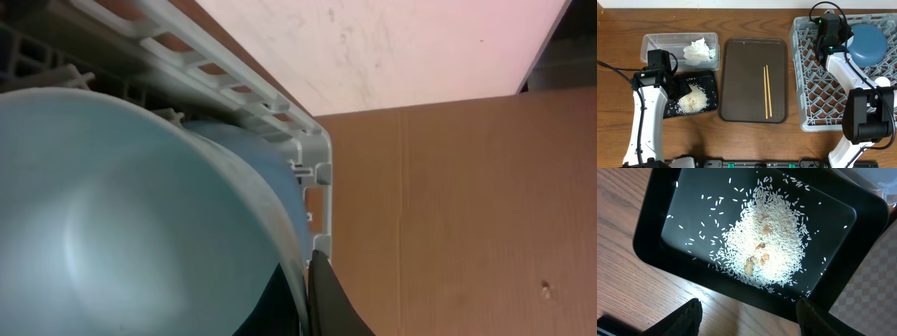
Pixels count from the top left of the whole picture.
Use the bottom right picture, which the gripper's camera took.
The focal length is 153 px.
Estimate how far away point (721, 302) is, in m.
0.26
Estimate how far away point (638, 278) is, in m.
0.24
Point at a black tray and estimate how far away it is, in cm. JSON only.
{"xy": [653, 238], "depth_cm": 21.3}
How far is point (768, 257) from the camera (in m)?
0.23
